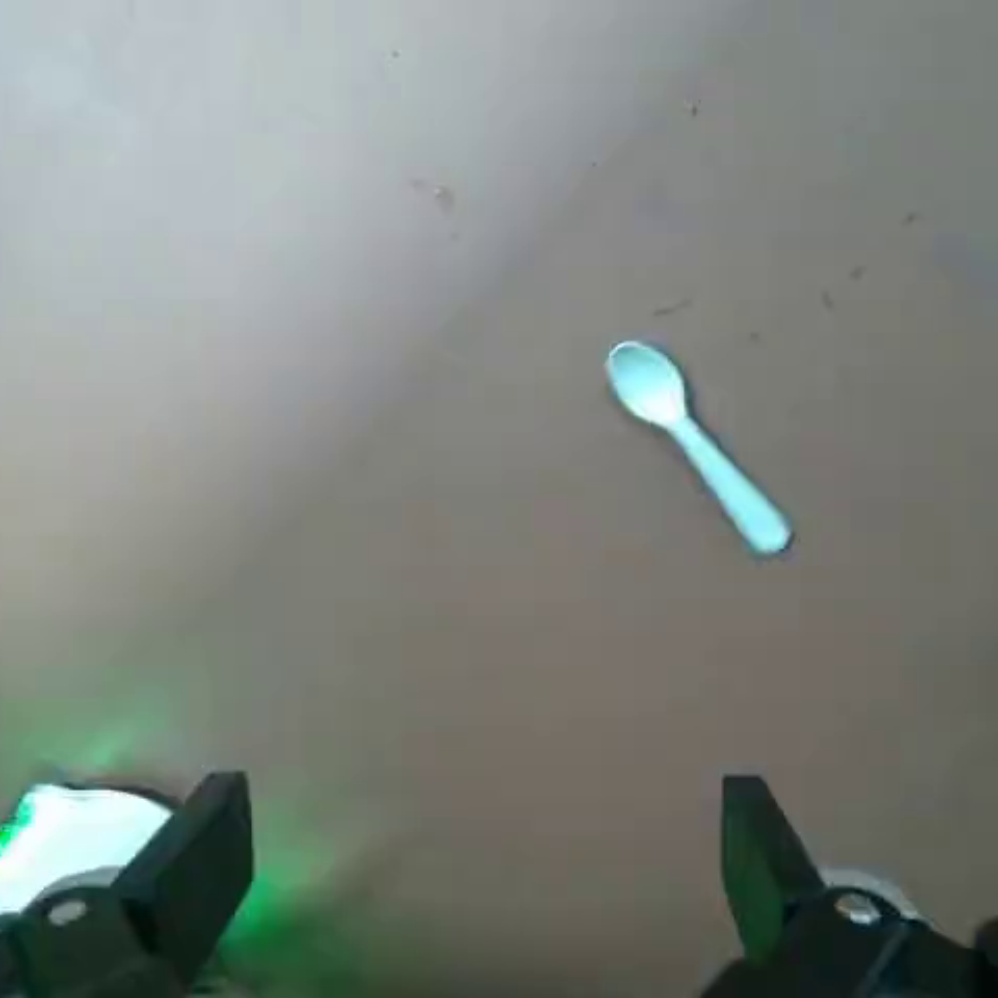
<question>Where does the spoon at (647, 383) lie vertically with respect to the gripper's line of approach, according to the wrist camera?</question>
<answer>up by 86 mm</answer>
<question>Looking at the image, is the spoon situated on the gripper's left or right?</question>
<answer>right</answer>
